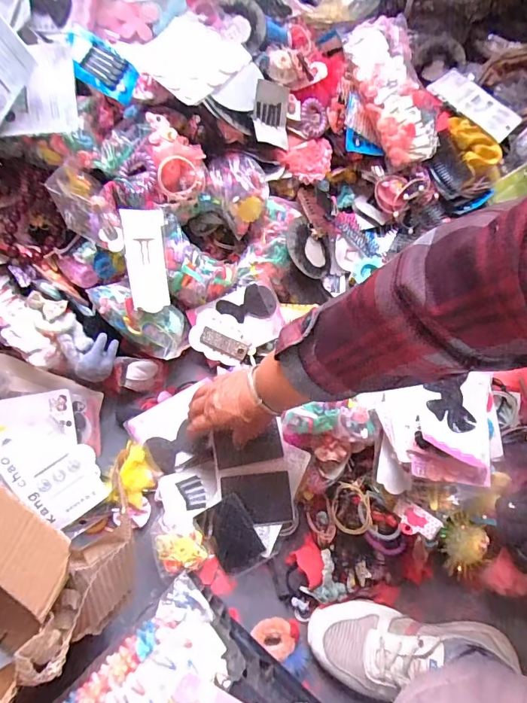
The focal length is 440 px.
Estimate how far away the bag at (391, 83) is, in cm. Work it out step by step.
Edge pixels: (364, 22), (423, 160)
Physical size: about 22.8 cm
Size in the image = sqrt((423 - 364)^2 + (160 - 22)^2) = 150 px
Distance from the camera = focal length * physical size / size in the image = 440 * 22.8 / 150 = 66.9 cm
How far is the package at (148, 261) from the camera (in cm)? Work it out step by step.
Edge pixels: (140, 209), (153, 313)
Physical size: about 13.8 cm
Size in the image = sqrt((153 - 140)^2 + (313 - 209)^2) = 105 px
Distance from the camera = focal length * physical size / size in the image = 440 * 13.8 / 105 = 57.8 cm
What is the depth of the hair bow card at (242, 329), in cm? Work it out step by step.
Edge pixels: (191, 348), (278, 301)
Physical size: about 14.1 cm
Size in the image = sqrt((278 - 191)^2 + (348 - 301)^2) = 99 px
Distance from the camera = focal length * physical size / size in the image = 440 * 14.1 / 99 = 62.7 cm
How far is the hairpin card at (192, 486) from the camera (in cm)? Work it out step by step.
Edge pixels: (158, 500), (219, 481)
Physical size: about 8.4 cm
Size in the image = sqrt((219 - 158)^2 + (500 - 481)^2) = 64 px
Distance from the camera = focal length * physical size / size in the image = 440 * 8.4 / 64 = 57.8 cm
